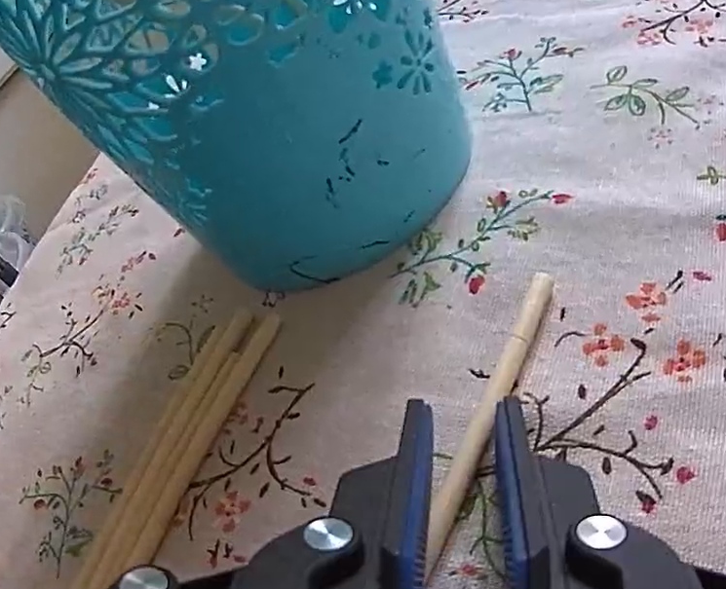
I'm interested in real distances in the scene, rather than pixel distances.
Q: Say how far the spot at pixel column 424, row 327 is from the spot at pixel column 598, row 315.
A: 1.8 in.
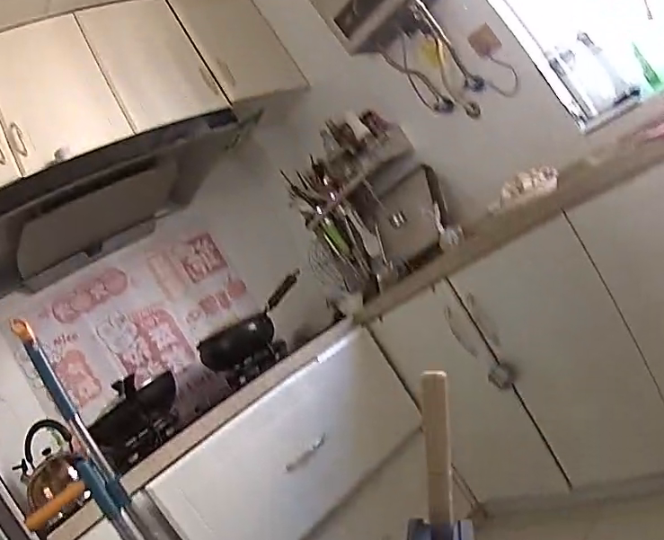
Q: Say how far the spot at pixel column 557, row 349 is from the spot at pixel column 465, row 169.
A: 31.7 in.
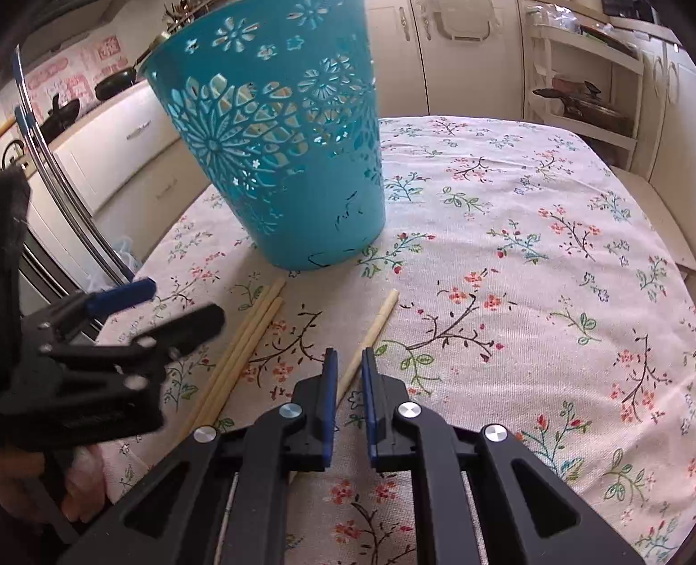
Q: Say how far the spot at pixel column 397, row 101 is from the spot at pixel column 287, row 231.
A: 39.5 in.
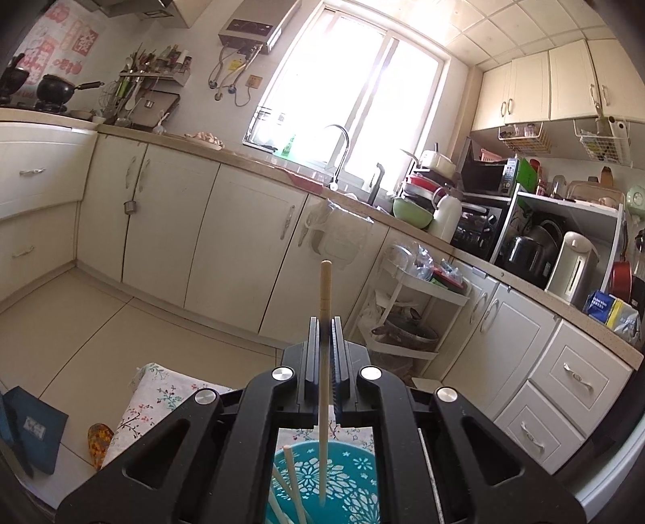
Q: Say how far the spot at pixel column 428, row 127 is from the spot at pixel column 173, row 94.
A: 67.5 in.
